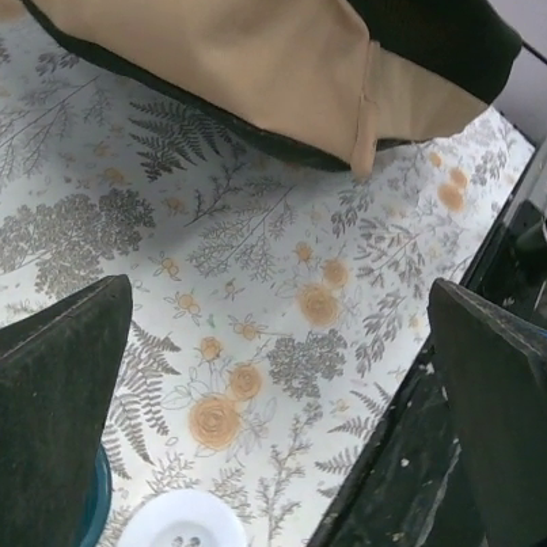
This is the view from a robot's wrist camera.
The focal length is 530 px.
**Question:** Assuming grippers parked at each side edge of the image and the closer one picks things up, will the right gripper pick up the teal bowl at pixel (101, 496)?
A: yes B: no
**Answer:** B: no

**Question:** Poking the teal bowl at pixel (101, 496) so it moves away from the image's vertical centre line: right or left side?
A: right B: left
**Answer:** A: right

